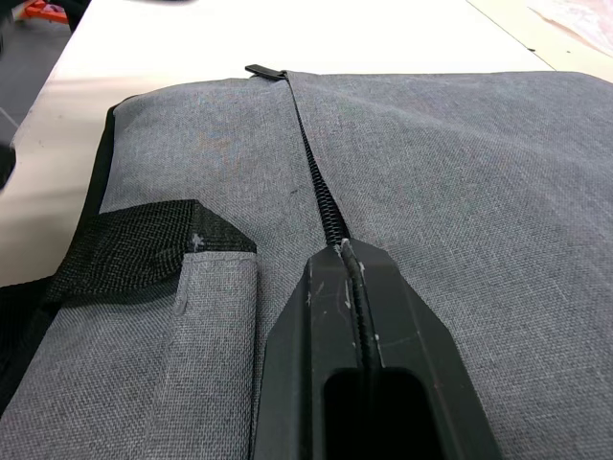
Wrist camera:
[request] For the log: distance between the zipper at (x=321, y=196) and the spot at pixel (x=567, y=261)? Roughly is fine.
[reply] 7 centimetres.
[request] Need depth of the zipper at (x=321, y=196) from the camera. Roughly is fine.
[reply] 11 centimetres.
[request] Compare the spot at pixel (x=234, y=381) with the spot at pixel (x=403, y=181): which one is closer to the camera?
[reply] The spot at pixel (x=234, y=381).
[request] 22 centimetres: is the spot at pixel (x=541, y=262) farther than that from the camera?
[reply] No.
